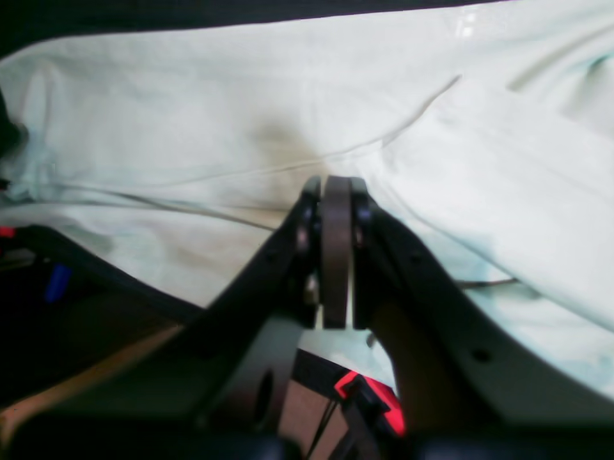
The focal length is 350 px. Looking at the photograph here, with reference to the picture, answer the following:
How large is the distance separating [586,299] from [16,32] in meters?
0.522

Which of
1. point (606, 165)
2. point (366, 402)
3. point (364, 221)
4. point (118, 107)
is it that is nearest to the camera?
point (364, 221)

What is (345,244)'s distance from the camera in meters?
0.091

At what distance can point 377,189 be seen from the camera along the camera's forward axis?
20.0cm

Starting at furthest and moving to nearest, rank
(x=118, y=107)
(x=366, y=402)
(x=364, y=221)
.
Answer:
(x=118, y=107), (x=366, y=402), (x=364, y=221)

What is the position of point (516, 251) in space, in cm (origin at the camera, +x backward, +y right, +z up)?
(-16.8, 10.7, -1.1)

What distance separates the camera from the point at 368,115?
197 millimetres

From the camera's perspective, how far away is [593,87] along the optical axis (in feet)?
0.467

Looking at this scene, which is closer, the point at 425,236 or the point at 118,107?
the point at 425,236

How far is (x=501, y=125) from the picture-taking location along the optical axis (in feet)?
0.535

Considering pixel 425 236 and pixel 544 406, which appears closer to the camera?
pixel 544 406

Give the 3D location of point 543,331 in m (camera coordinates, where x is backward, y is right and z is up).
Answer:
(-0.167, 0.121, -0.052)

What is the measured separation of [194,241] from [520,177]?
0.753 feet

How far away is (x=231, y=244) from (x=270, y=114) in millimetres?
97

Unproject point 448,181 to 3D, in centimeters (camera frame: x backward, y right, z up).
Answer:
(-18.0, 7.6, 2.6)

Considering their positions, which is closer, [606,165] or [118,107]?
[606,165]

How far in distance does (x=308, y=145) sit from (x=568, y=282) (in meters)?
0.160

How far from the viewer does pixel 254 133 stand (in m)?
0.240

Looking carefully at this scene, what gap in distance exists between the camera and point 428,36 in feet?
0.573

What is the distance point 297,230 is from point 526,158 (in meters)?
0.133

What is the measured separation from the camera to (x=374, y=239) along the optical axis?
3.59 inches

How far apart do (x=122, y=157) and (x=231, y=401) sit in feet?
1.023

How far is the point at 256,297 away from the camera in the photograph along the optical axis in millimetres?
72
